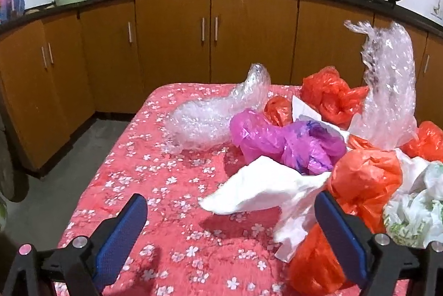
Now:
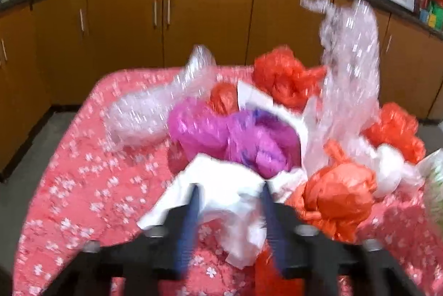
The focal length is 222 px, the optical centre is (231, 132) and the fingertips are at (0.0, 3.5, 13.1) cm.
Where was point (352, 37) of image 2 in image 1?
[391, 57]
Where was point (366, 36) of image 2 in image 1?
[403, 56]
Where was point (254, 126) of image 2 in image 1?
[308, 136]
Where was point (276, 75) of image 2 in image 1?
[324, 93]
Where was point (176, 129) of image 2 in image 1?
[238, 134]
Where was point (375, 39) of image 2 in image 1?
[412, 58]
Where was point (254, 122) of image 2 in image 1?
[308, 132]
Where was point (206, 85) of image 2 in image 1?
[262, 98]
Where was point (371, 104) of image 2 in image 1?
[408, 119]
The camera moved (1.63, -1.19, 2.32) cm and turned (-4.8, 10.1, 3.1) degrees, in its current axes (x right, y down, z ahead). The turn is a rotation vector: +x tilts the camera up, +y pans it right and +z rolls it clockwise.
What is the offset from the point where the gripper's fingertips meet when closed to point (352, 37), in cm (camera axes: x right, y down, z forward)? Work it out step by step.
Same point in image 1: (391, 57)
Lens distortion: too large to triangulate
Depth by eye ≈ 16.0 cm
Right of the camera ≈ 10.5 cm
Down from the camera ≈ -8.3 cm
Offset = (right, down, depth) − fingertips = (10.5, -8.3, 16.0) − (0.0, 3.5, 13.1) = (10.5, -11.8, 2.9) cm
If I closed now, would that point be between the fingertips? no
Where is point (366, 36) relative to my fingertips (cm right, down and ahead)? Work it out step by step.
Same point in image 1: (403, 56)
Lens distortion: too large to triangulate
Depth by eye ≈ 16.5 cm
Right of the camera ≈ 12.5 cm
Down from the camera ≈ -9.0 cm
Offset = (right, down, depth) − fingertips = (12.5, -9.0, 16.5) − (0.0, 3.5, 13.1) = (12.5, -12.5, 3.4) cm
If I closed now, would that point be between the fingertips? no
